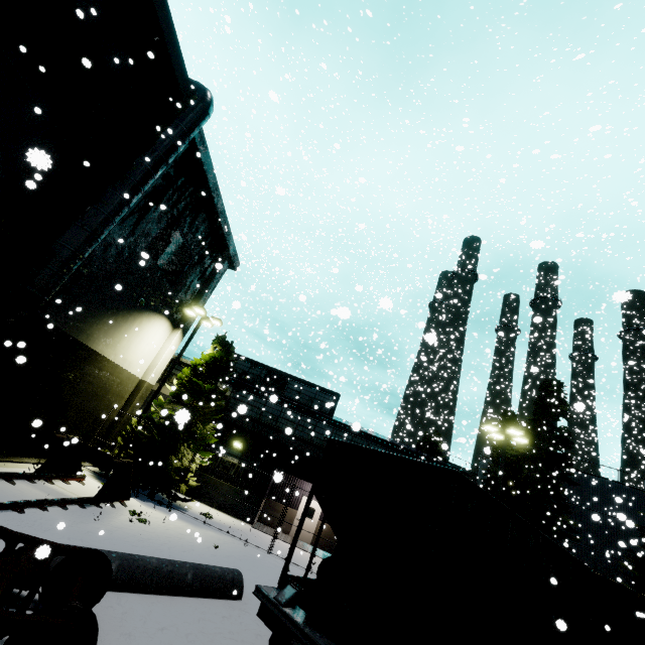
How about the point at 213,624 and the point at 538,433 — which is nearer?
the point at 213,624

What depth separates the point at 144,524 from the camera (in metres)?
12.0

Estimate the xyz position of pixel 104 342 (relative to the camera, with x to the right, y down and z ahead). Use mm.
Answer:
(-10614, 956, 15688)

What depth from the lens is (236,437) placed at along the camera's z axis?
2188 cm

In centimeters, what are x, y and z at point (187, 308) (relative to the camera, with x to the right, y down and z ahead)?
(-850, -86, 2038)

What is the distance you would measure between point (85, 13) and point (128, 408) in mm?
17571

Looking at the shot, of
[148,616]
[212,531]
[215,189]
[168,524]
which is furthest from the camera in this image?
[215,189]

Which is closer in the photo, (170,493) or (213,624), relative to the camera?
(213,624)

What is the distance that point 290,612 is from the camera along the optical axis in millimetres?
5266

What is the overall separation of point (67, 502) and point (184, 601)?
17.9 ft

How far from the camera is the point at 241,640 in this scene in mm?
7215

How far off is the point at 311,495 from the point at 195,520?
39.7 feet

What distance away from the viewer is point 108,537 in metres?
9.58

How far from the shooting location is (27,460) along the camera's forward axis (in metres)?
13.5

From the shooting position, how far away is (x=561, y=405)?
29406 mm

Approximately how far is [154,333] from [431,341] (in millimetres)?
19323

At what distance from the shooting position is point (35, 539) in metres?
5.86

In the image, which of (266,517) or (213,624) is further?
(266,517)

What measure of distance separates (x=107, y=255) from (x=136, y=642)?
43.9 ft

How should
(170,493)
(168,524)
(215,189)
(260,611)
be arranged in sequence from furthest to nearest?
(215,189) → (170,493) → (168,524) → (260,611)

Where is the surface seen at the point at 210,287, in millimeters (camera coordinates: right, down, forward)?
(-8020, -2481, 23016)

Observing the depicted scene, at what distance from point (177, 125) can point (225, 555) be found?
16.9 meters

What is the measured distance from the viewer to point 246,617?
8344 millimetres
